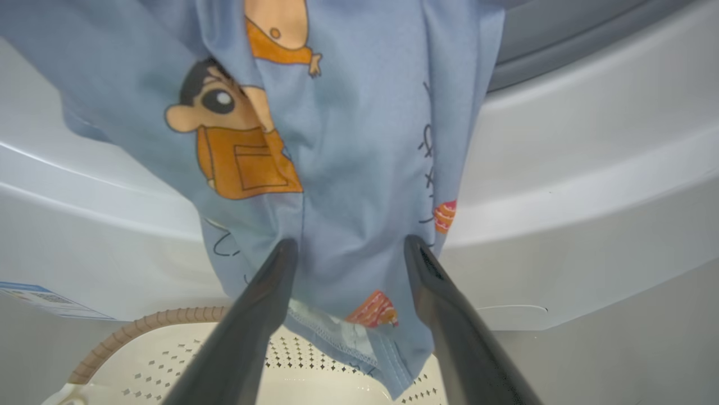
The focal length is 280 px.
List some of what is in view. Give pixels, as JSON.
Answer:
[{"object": "clothes", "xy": [347, 168]}]

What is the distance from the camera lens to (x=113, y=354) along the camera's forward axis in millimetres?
188

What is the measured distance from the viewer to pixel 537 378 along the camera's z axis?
1.013 ft

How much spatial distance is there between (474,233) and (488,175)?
0.119 ft

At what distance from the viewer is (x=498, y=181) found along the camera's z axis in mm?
129

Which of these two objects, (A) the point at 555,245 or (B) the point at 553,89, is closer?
(B) the point at 553,89

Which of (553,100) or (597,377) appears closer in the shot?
(553,100)

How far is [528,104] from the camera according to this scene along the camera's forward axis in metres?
0.102

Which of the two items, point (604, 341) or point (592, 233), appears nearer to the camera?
point (592, 233)

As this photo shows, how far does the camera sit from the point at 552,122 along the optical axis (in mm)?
106

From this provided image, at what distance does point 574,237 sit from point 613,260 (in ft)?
0.171

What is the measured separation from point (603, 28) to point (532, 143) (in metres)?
0.045

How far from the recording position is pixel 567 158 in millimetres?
117

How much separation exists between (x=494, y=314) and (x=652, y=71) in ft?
0.709

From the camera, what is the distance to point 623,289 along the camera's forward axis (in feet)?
0.674

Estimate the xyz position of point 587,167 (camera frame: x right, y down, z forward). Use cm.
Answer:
(10.4, -1.2, 11.9)

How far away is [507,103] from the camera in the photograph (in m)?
0.102

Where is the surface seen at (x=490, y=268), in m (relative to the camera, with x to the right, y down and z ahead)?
(0.083, 0.045, 0.168)
